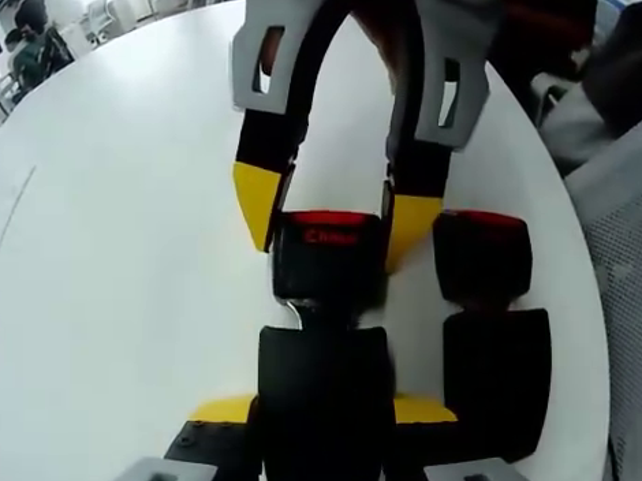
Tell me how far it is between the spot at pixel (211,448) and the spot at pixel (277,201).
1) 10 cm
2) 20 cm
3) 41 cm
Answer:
1
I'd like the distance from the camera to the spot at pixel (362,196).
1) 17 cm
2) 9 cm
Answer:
1
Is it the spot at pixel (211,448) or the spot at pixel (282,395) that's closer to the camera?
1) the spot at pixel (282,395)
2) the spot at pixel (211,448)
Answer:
2
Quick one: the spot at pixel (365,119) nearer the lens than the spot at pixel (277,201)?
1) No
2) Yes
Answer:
1
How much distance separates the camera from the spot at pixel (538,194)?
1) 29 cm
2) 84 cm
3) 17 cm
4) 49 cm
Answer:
3
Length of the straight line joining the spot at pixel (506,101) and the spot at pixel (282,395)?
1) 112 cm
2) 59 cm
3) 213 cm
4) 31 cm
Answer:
4
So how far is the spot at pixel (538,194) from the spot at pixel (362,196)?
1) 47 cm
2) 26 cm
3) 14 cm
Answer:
3
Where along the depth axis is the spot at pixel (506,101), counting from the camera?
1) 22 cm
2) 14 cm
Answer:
1
